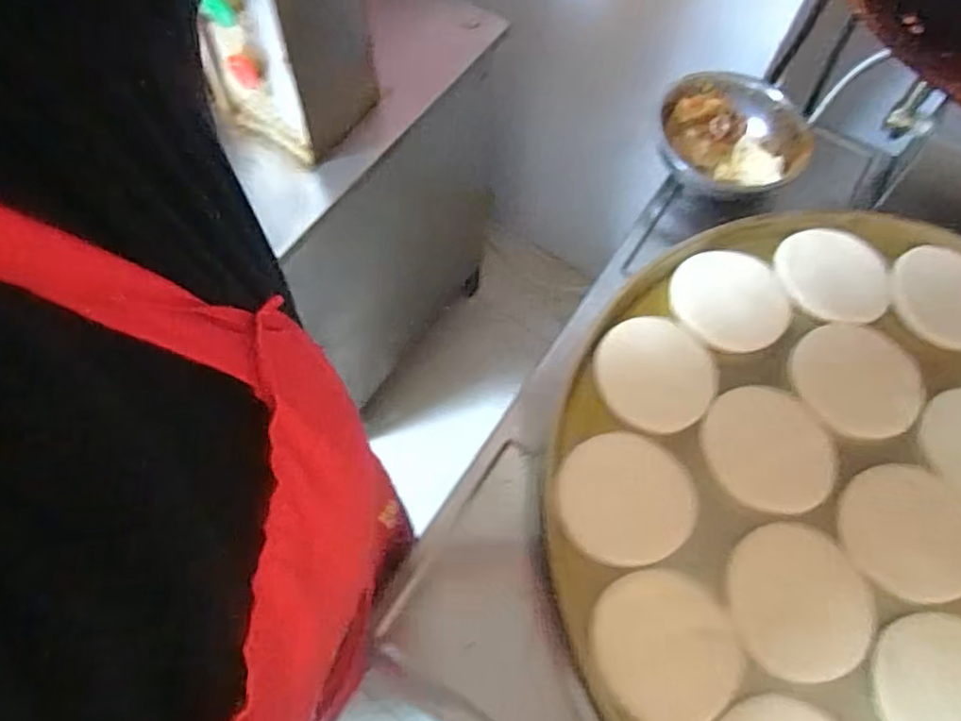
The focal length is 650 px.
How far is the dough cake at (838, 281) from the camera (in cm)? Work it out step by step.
Edges: (775, 272), (888, 272)
Physical size ≈ 12.6 cm
Size in the image = 888 − 775 = 113 px
Distance from the camera = focal length × physical size ÷ size in the image = 650 × 12.6 ÷ 113 = 72.5 cm
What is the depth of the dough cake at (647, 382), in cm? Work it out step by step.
Edges: (592, 375), (717, 375)
Physical size ≈ 13.1 cm
Size in the image = 717 − 592 = 125 px
Distance from the camera = focal length × physical size ÷ size in the image = 650 × 13.1 ÷ 125 = 68.1 cm
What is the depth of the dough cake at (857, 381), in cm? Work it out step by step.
Edges: (790, 381), (923, 382)
Physical size ≈ 13.8 cm
Size in the image = √((923 − 790)² + (382 − 381)²) = 133 px
Distance from the camera = focal length × physical size ÷ size in the image = 650 × 13.8 ÷ 133 = 67.4 cm
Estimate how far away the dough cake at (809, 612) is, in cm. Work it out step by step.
Edges: (799, 523), (799, 683)
Physical size ≈ 14.2 cm
Size in the image = 683 − 523 = 160 px
Distance from the camera = focal length × physical size ÷ size in the image = 650 × 14.2 ÷ 160 = 57.7 cm
